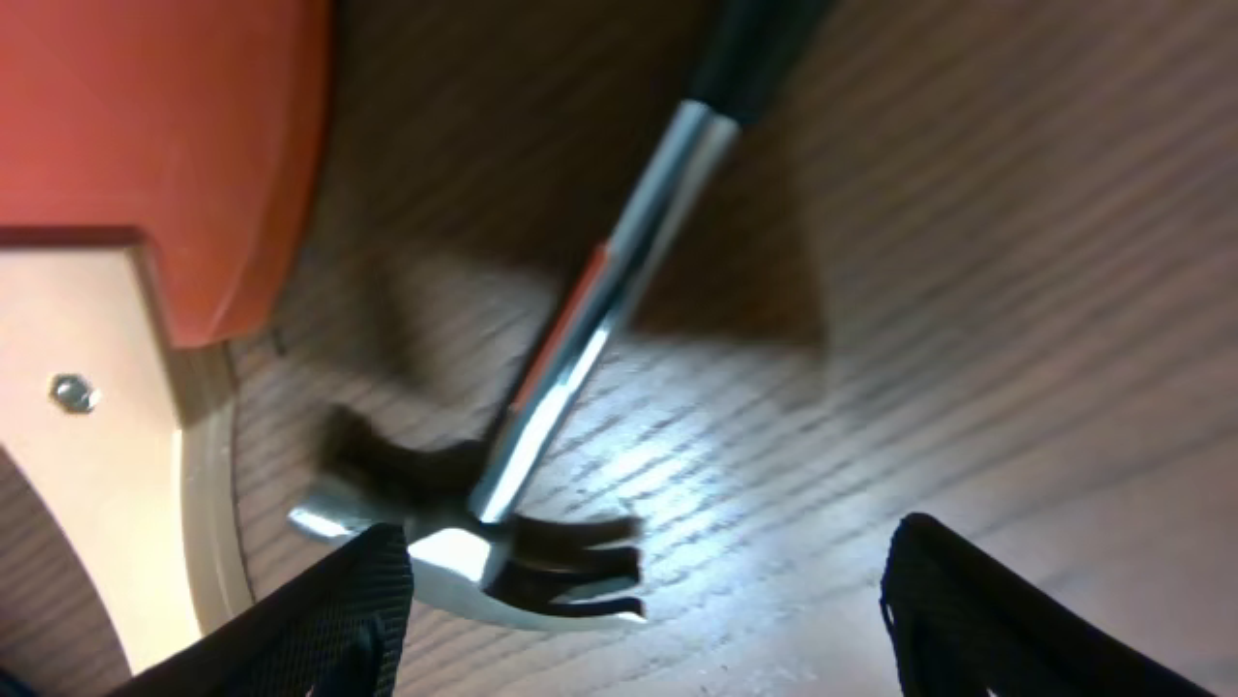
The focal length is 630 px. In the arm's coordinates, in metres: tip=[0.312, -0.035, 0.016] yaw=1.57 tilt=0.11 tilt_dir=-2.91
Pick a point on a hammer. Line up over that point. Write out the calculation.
Hammer: pixel (517, 572)
Where the gripper would land: (617, 474)
Offset right in the image ≈ -0.020 m
Offset up in the image ≈ -0.021 m
Image right, in the arm's axes = (cos(yaw), sin(yaw)) = (cos(1.57), sin(1.57)) = (0.001, 1.000)
Image up, in the arm's axes = (-sin(yaw), cos(yaw)) = (-1.000, 0.001)
Move = offset right * image right + offset up * image up = -0.020 * (0.001, 1.000) + (-0.021) * (-1.000, 0.001) = (0.021, -0.020) m
Target = tip + move = (0.312, -0.035) + (0.021, -0.020) = (0.333, -0.055) m
Distance to move = sqrt(0.021^2 + (-0.020)^2) = 0.029 m
Lined up to begin with (within 0.02 m)? 0.029 >= 0.02, so no
